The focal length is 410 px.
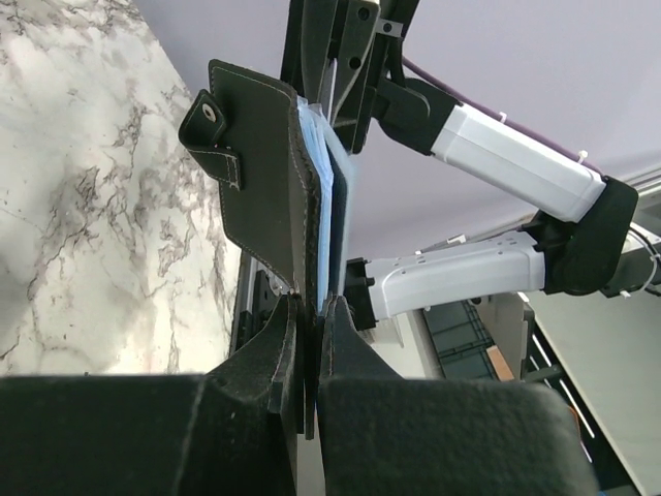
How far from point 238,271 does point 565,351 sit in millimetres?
2692

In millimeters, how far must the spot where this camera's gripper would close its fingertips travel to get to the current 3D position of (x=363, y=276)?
324

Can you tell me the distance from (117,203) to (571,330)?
2958 mm

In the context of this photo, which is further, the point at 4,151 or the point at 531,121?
the point at 531,121

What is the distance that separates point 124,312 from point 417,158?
1.818ft

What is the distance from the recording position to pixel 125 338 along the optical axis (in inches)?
11.31

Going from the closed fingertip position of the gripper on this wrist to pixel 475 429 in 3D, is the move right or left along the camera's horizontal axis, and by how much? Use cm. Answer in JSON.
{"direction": "right", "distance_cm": 1.8}

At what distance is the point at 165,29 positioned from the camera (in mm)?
547

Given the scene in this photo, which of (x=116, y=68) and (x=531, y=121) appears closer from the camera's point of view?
(x=116, y=68)

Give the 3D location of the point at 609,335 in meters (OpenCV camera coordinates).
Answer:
(1.770, 0.527, 2.568)

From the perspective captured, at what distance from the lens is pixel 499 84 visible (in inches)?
24.83

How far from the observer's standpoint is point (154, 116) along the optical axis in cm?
44.7

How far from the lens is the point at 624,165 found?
2.456 ft

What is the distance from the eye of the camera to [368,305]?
456 mm

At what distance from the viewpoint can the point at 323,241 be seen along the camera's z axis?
11.8 cm

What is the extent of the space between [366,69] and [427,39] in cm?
36.5

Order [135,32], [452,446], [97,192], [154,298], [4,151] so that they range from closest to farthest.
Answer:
1. [452,446]
2. [4,151]
3. [97,192]
4. [154,298]
5. [135,32]

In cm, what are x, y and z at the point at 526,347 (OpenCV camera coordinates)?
(36.7, 18.1, 76.7)

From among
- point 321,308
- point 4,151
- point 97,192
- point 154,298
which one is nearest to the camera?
point 321,308

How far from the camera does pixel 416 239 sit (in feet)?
2.72

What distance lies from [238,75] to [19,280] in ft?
0.56

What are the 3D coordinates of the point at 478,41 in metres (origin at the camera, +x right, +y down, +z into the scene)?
(0.212, -0.310, 0.588)

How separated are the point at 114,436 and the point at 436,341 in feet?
9.13

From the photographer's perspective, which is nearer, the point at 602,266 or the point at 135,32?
the point at 602,266

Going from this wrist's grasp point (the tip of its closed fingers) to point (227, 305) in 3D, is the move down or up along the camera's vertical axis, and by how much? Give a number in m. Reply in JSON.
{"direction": "down", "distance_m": 0.040}

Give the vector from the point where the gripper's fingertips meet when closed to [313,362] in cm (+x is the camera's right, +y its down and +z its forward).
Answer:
(0.1, 1.3, -3.2)

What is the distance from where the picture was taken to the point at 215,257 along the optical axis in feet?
1.53
